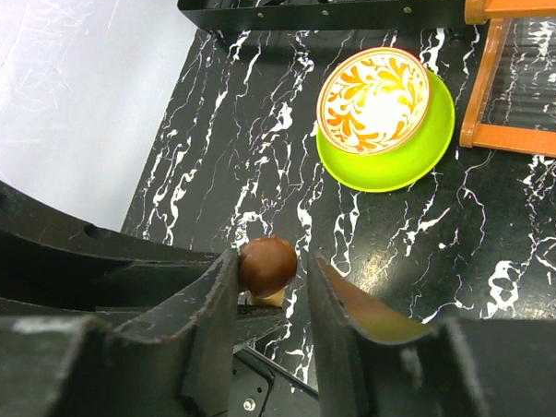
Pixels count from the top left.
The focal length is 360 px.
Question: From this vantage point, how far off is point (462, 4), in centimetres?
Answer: 34.3 cm

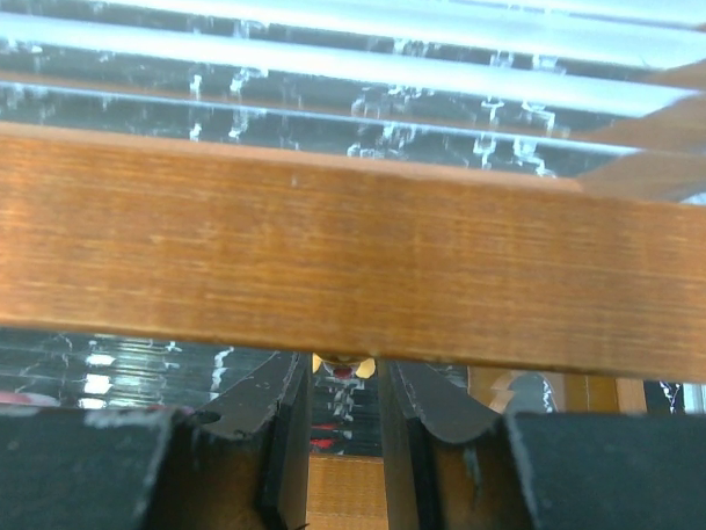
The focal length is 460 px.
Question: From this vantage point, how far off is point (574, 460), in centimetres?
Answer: 3.2 cm

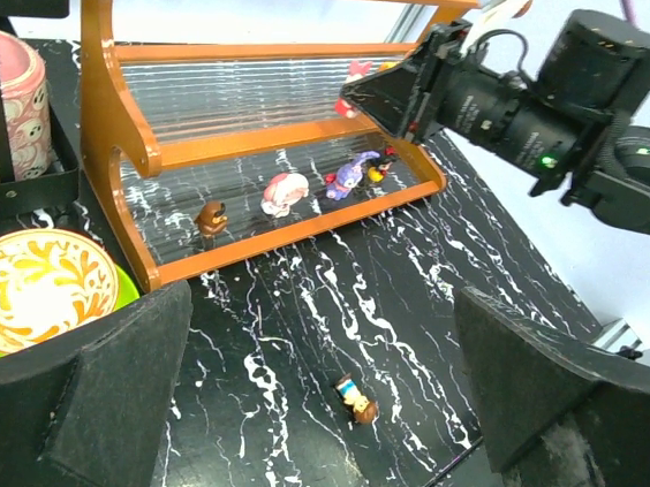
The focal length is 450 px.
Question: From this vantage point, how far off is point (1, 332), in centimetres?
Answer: 36.6 cm

